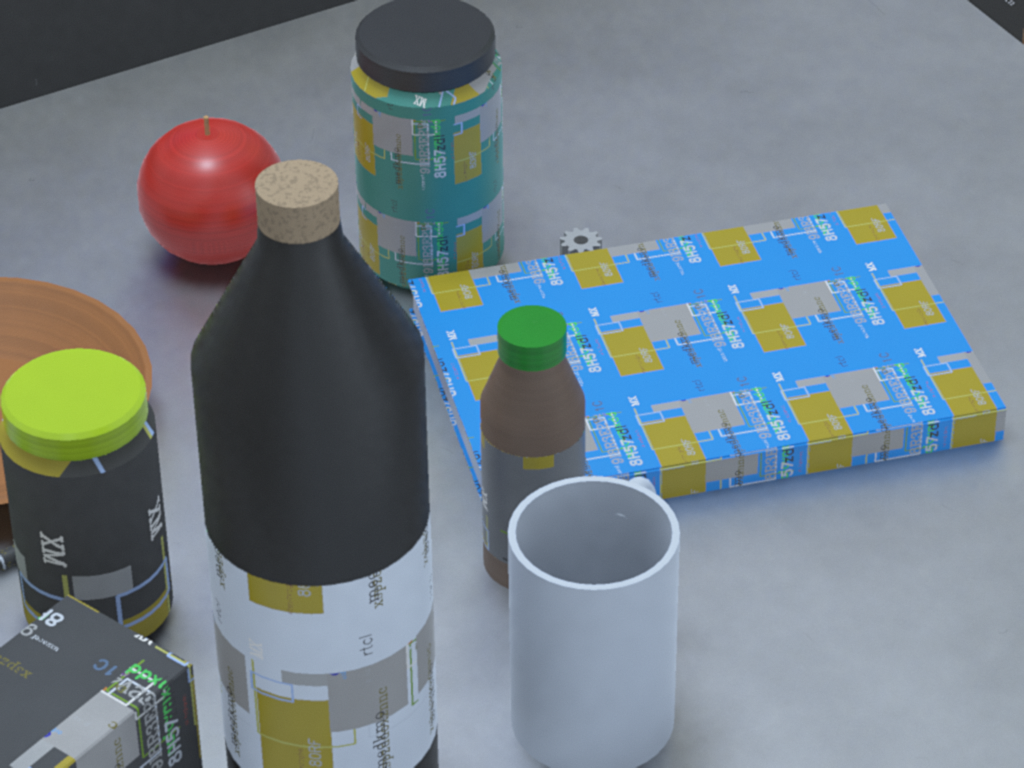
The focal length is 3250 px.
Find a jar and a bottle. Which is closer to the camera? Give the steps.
Jar: at (428, 139), depth ≈ 157.0 cm
Bottle: at (527, 423), depth ≈ 140.0 cm
Compare the depths: 140.0 < 157.0
Answer: bottle
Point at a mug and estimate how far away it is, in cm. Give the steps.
Pixel: (593, 635)
Edge pixels: (509, 622), (676, 622)
Size in pixels = 676 − 509 = 167 px
Real size ≈ 6.9 cm
Distance = focal length × real size ÷ size in pixels = 3250 × 6.9 ÷ 167 = 134.3 cm
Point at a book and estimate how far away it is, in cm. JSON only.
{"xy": [730, 351], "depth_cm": 156.4}
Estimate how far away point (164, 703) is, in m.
1.319
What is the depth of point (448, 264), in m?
1.618
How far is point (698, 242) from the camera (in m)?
1.633
